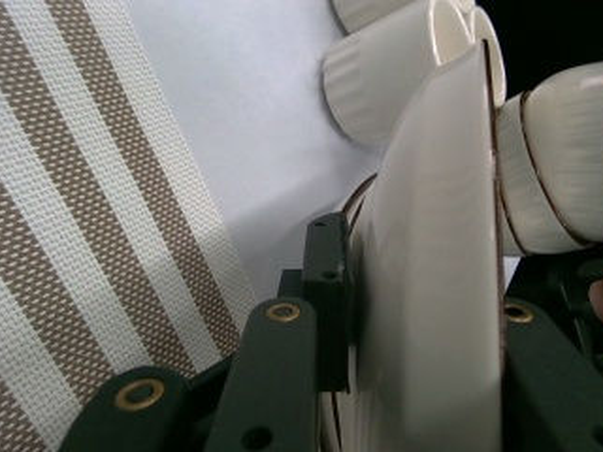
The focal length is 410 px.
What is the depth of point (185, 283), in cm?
14.7
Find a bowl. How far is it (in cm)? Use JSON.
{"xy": [571, 106], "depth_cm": 22.9}
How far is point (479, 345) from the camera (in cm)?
6.2
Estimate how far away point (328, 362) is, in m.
0.09
